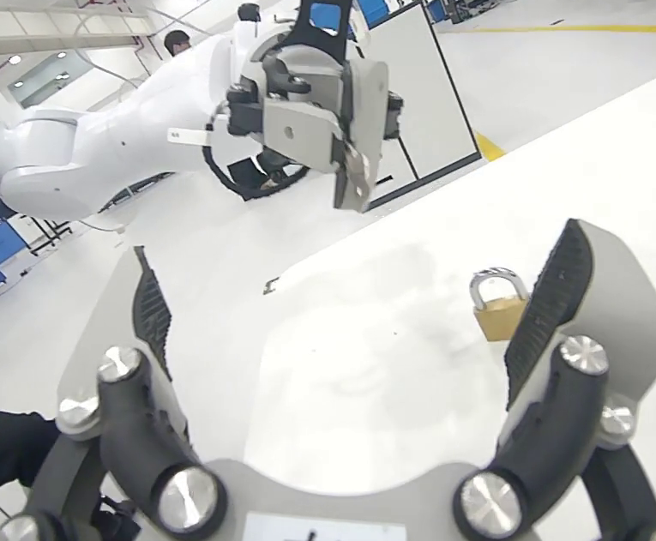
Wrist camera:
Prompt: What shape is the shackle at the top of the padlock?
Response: The shackle is shaped like an upside-down U.

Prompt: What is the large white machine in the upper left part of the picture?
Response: It is a robot arm.

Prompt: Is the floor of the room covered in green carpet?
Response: No, the floor is a smooth, pale surface.

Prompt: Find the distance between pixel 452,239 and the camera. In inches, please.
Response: 17.6 in

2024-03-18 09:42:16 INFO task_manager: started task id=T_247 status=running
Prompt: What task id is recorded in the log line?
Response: T_247

